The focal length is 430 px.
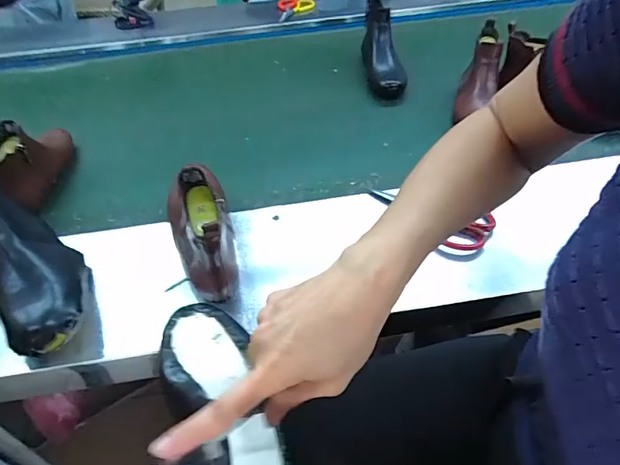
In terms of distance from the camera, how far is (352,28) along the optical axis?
1227mm

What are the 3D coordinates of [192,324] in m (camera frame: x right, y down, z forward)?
(-0.117, 0.091, 0.417)

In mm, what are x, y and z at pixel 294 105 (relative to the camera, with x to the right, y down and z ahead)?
(-41, -310, 1048)

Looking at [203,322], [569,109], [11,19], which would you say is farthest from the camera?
[11,19]

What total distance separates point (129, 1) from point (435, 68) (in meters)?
0.895

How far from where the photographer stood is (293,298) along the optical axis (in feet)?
0.960

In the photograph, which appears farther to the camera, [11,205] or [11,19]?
[11,19]

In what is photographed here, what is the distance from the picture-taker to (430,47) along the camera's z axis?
4.073ft

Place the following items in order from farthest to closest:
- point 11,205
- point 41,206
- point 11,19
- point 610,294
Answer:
point 11,19 → point 41,206 → point 11,205 → point 610,294

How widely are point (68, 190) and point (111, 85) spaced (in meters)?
0.379

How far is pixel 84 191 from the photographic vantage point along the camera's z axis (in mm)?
817

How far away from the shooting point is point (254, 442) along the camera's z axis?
326mm

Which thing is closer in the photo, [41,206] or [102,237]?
[102,237]

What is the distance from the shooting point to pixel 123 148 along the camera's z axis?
3.009 ft

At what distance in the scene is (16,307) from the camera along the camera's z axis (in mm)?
496

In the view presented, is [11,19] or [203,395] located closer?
[203,395]

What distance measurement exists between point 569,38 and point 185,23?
1204mm

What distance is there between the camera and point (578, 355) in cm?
21.2

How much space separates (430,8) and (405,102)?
1.630 feet

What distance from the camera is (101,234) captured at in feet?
2.190

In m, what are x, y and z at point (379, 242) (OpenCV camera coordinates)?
(0.047, 0.007, 0.295)

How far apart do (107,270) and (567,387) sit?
66.3 centimetres

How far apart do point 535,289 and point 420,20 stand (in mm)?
1013
